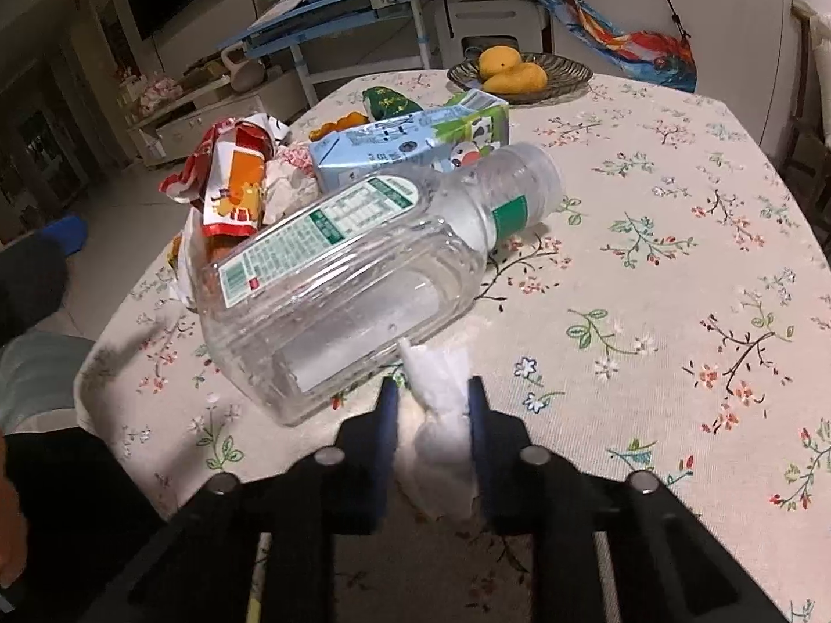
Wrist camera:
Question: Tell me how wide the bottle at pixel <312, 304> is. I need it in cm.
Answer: around 7 centimetres

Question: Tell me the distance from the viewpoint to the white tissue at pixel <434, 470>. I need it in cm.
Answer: around 10 centimetres

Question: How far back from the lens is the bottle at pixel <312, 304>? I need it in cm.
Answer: around 10 centimetres

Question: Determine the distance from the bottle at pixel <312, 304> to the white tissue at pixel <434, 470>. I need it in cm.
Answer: around 6 centimetres

